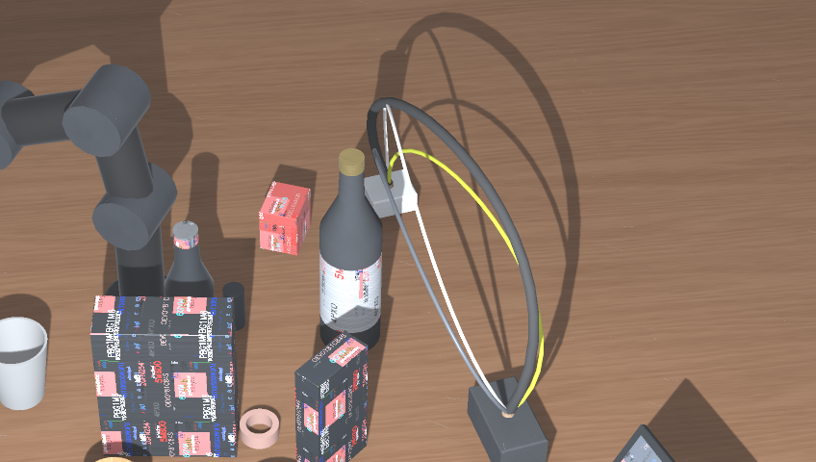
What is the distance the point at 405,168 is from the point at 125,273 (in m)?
0.39

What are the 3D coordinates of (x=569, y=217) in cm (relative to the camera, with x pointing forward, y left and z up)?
(293.5, -21.6, 1.9)

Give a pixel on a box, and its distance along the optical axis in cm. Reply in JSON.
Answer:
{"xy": [332, 401], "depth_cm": 251.4}

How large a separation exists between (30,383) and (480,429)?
543 millimetres

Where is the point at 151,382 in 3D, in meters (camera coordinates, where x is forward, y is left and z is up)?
(2.530, 0.296, -0.175)

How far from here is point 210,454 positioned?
262.1 cm

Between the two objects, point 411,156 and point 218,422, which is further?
point 411,156

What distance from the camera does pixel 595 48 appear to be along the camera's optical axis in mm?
3189

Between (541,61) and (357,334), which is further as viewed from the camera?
(541,61)

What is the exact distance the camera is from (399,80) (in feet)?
10.26

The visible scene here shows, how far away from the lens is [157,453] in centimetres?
261.9

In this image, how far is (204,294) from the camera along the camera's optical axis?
8.590 ft

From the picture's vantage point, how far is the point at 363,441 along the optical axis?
2.63 m

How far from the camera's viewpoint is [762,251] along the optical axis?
289.7 centimetres

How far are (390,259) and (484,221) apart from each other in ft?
0.48

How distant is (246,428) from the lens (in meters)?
2.63

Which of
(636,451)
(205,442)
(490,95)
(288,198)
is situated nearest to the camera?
(636,451)

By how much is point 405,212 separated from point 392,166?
8.6 centimetres
